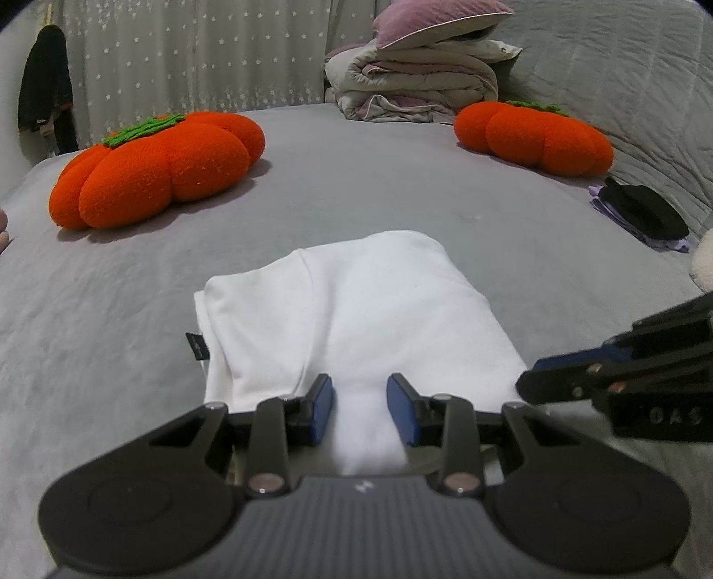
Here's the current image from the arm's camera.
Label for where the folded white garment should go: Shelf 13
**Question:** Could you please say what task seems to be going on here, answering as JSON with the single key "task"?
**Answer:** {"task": "handling or folding a white garment on a bed"}

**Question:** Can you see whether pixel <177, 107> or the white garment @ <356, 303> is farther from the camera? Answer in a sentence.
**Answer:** Of pixel <177, 107> and the white garment @ <356, 303>, the more remote from the camera is pixel <177, 107>.

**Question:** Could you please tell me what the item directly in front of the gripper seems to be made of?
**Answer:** Soft fabric

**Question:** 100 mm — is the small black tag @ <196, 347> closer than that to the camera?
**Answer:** no

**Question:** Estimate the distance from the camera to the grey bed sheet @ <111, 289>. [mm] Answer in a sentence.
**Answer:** The grey bed sheet @ <111, 289> is at a depth of 250 mm.

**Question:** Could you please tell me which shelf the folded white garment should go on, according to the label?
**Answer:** The folded white garment should go on shelf 13.

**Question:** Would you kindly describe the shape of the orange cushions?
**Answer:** They are plump, rounded and lobed, like pumpkins.

